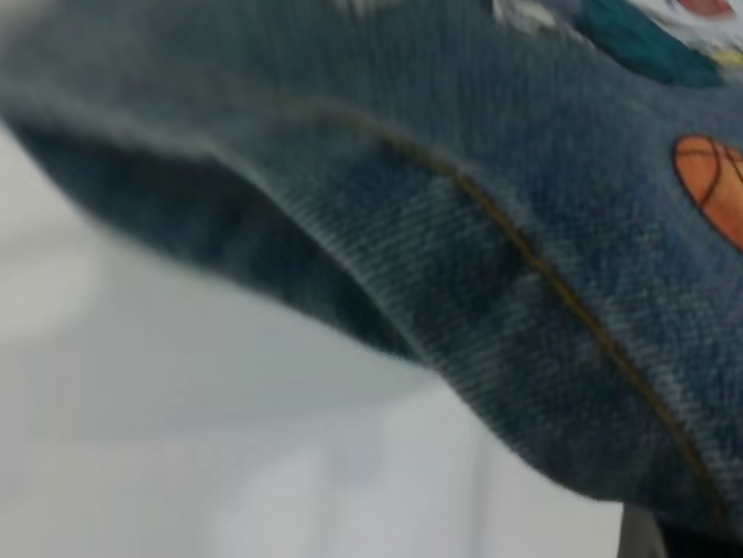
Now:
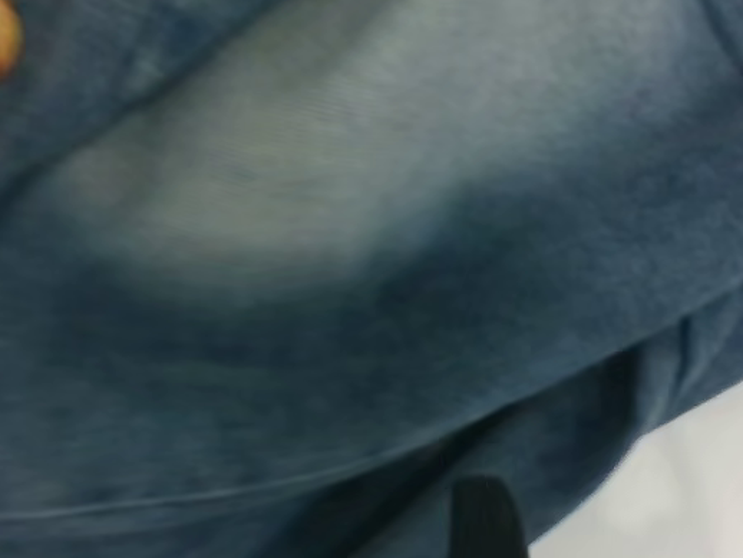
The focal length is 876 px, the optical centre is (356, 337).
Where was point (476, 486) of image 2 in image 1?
on the gripper
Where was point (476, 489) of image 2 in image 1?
on the gripper
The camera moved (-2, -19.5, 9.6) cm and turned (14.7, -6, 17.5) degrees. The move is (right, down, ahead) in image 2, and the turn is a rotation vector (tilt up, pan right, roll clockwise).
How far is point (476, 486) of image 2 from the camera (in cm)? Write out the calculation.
In image 1: it moves with the camera, so can't triangulate
Depth by eye ≈ 12.3 cm
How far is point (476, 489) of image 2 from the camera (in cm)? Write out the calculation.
In image 1: it moves with the camera, so can't triangulate
Depth by eye ≈ 12.2 cm
